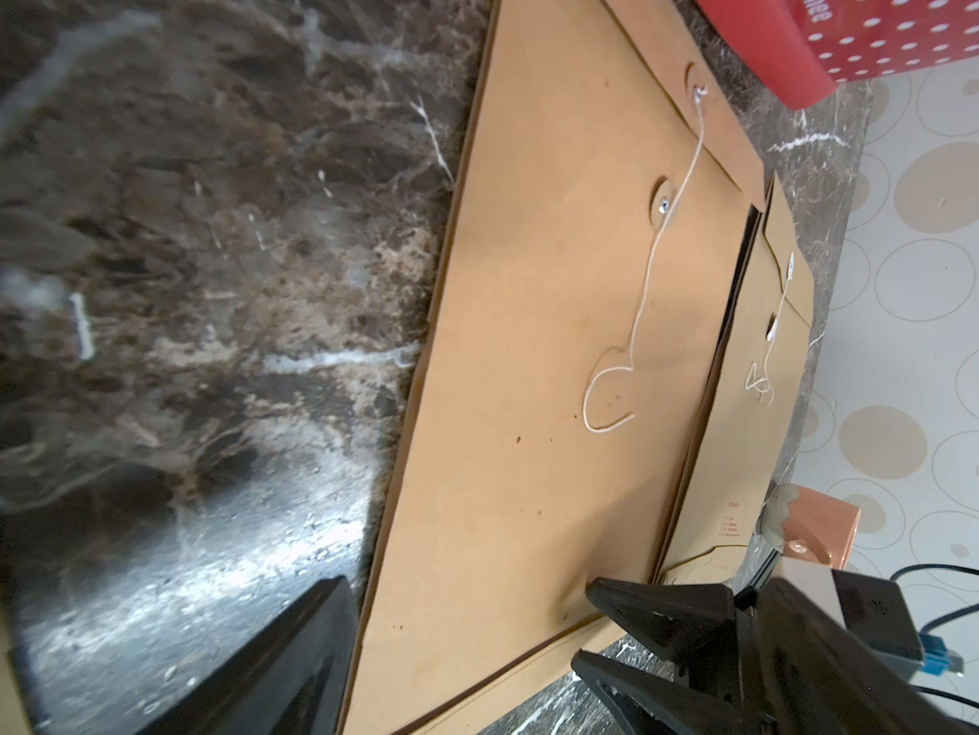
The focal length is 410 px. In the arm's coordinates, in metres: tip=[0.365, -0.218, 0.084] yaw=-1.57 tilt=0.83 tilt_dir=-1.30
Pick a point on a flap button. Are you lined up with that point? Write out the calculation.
Flap button: at (697, 90)
Going straight down, the gripper lands at: (404, 485)
Error right in the picture ≈ 0.179 m
Error up in the picture ≈ 0.149 m
Picture right, in the arm's axes = (cos(yaw), sin(yaw)) = (cos(-1.57), sin(-1.57)) = (0.001, -1.000)
Picture up, in the arm's axes = (-sin(yaw), cos(yaw)) = (1.000, 0.001)
Move = error right * picture right + error up * picture up = 0.179 * (0.001, -1.000) + 0.149 * (1.000, 0.001) = (0.149, -0.179) m
Target = tip + move = (0.365, -0.218) + (0.149, -0.179) = (0.514, -0.397) m
Length of the move = sqrt(0.149^2 + (-0.179)^2) = 0.233 m
Lined up (within 0.02 m)? 0.233 >= 0.02, so no
